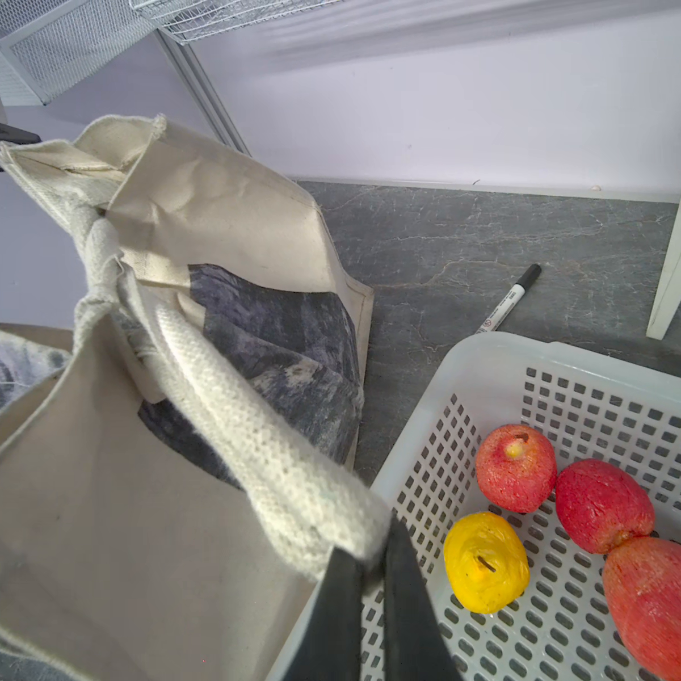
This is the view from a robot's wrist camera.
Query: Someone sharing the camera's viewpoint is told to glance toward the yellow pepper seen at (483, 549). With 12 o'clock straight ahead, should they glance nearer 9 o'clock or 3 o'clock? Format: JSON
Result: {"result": "3 o'clock"}
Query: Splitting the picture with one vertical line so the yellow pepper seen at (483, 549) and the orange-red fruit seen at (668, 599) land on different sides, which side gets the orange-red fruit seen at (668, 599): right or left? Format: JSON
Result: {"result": "right"}
